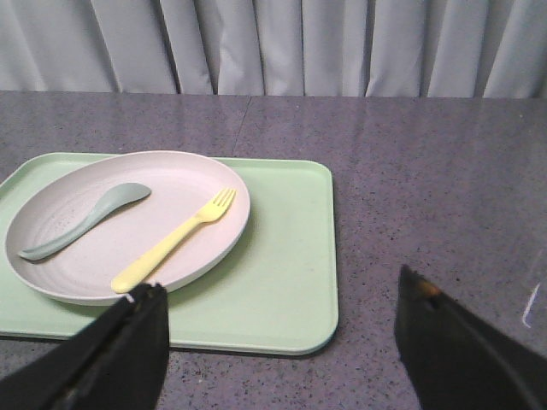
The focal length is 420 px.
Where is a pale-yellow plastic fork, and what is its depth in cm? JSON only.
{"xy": [214, 209], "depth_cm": 44.2}
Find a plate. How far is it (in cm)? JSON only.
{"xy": [183, 179], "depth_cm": 49.3}
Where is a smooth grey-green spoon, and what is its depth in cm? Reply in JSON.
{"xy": [124, 194], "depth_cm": 45.4}
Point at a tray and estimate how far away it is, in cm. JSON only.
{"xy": [268, 299], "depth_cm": 35.4}
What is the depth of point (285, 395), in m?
0.29
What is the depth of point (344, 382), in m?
0.29
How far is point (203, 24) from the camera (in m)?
0.69
